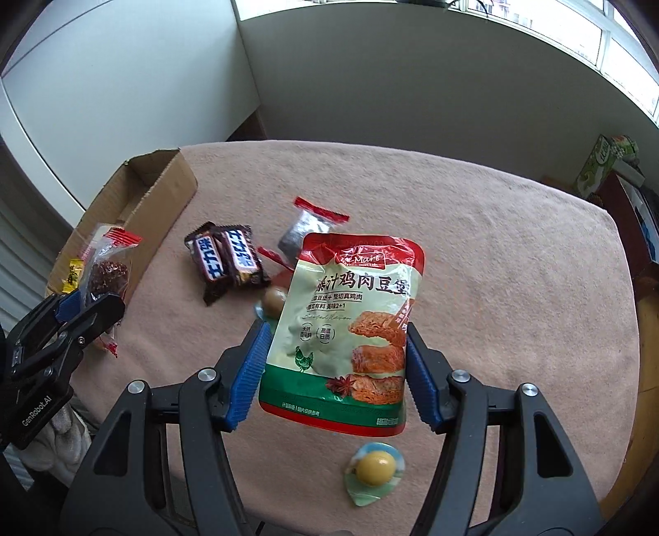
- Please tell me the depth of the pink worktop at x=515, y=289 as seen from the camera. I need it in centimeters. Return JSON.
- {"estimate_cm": 18.6}
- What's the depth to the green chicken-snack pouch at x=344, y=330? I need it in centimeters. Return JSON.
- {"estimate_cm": 10.2}
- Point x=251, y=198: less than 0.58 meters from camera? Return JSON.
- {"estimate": true}
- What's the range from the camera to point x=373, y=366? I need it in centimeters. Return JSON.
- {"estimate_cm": 9.3}
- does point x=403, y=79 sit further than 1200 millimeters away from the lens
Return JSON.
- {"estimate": false}
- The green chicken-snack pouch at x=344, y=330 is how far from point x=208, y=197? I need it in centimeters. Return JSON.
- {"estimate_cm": 27.1}
